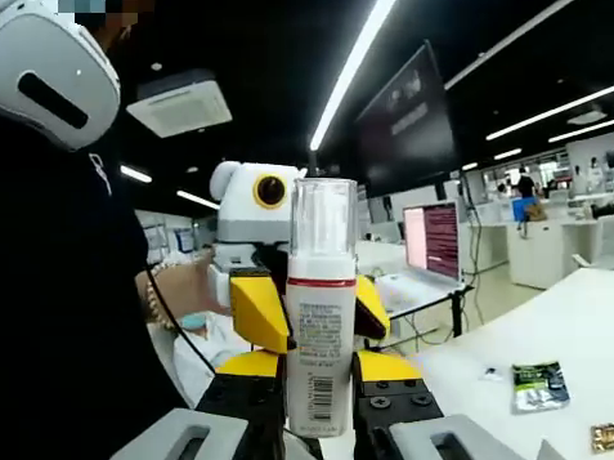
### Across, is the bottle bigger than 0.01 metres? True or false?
True.

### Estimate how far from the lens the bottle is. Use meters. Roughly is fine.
0.10 metres.

